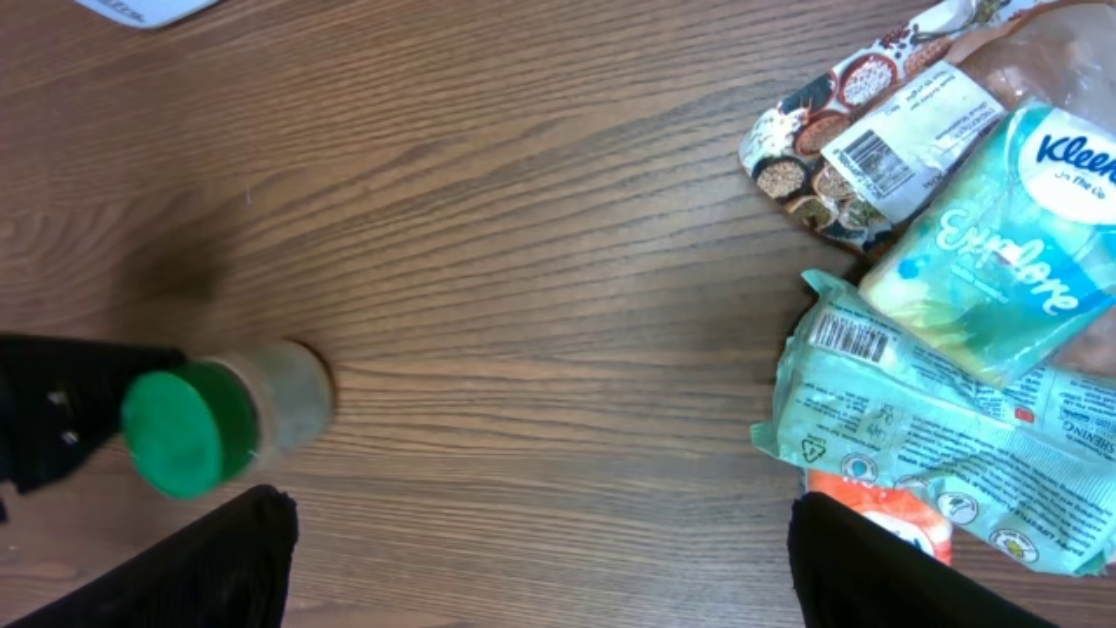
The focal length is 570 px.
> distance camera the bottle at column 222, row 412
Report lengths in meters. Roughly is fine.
Approx. 0.26 meters
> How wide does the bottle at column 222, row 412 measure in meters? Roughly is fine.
Approx. 0.06 meters
